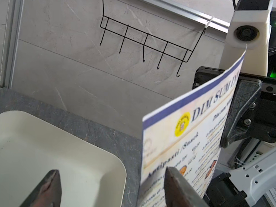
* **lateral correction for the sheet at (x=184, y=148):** right
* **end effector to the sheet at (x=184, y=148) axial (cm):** 1.7
